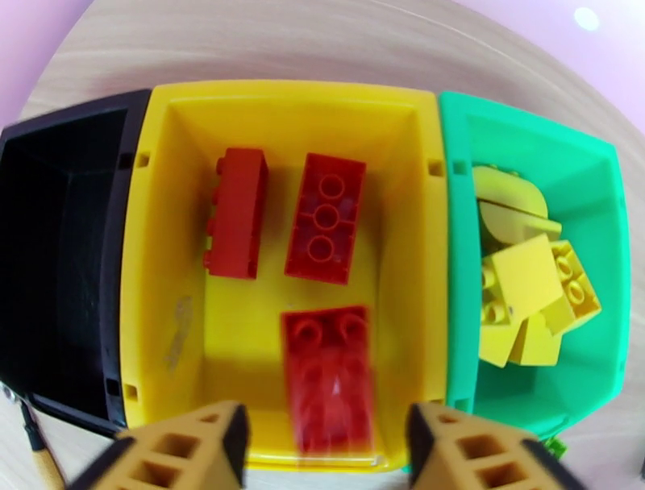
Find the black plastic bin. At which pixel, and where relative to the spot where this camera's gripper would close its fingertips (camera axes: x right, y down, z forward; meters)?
(65,241), offset (-0.185, -0.055, 0.092)

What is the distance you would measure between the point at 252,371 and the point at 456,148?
154 mm

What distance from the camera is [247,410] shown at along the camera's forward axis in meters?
0.175

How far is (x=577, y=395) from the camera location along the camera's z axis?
0.143m

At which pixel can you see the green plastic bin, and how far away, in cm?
(459, 241), 11.5 cm

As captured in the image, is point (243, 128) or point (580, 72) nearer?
point (243, 128)

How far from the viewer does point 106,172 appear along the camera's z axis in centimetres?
18.8

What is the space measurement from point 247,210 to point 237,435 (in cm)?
10.3

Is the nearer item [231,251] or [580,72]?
[231,251]

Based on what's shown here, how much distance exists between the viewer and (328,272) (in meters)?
0.166

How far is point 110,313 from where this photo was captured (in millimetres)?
107

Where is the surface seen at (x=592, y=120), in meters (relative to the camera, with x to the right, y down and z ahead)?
(0.249, -0.122, 0.216)

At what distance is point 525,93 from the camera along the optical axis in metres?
0.213

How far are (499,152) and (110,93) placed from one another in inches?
10.52

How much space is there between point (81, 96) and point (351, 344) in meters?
0.274

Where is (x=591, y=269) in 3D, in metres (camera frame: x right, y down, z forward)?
(0.154, 0.011, 0.148)

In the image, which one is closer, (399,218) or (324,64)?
(399,218)

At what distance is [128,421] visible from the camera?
0.102 metres

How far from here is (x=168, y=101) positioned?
0.381 ft

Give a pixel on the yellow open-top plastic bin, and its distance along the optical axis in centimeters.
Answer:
(403, 120), 13.2 centimeters
